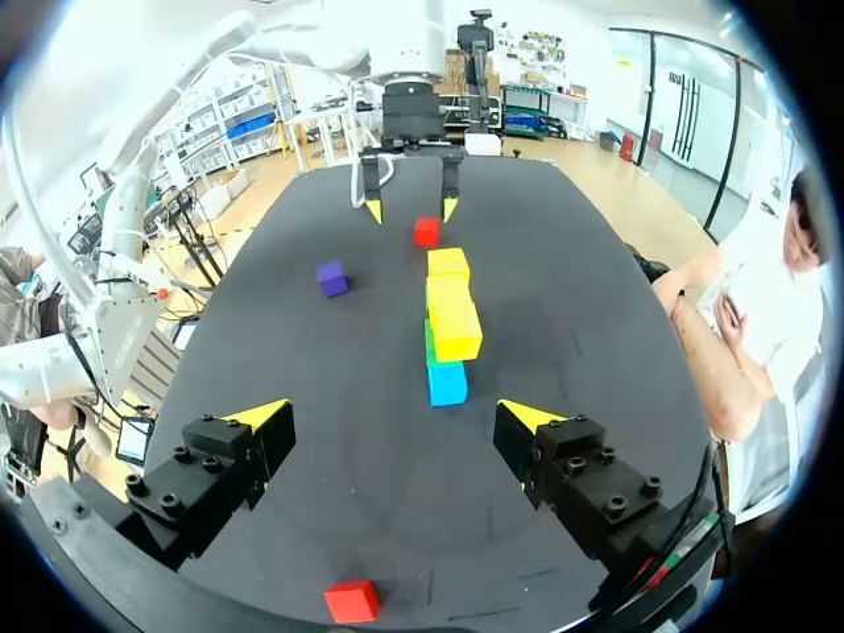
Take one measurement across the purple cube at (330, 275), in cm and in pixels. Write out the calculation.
Real span ≈ 3.9 cm
Endpoints: (326, 264), (338, 293)
Apparent span = √((338 − 326)² + (293 − 264)²) = 31 px
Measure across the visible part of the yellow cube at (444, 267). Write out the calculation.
Real span ≈ 3.1 cm
Endpoints: (429, 267), (467, 267)
Apparent span = 467 − 429 = 38 px
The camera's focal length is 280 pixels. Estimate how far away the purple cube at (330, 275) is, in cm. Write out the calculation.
Depth = focal length × real span ÷ apparent span = 280 × 3.9 ÷ 31 = 35.2 cm
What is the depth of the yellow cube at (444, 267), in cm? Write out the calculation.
Depth = focal length × real span ÷ apparent span = 280 × 3.1 ÷ 38 = 22.8 cm
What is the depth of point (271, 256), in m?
0.41
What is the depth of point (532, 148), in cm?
286.4
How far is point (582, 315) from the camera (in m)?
0.28
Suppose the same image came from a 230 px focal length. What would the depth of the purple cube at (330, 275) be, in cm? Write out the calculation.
Depth = focal length × real span ÷ apparent span = 230 × 3.9 ÷ 31 = 28.9 cm
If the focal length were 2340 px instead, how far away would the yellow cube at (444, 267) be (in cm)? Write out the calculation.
Depth = focal length × real span ÷ apparent span = 2340 × 3.1 ÷ 38 = 190.9 cm
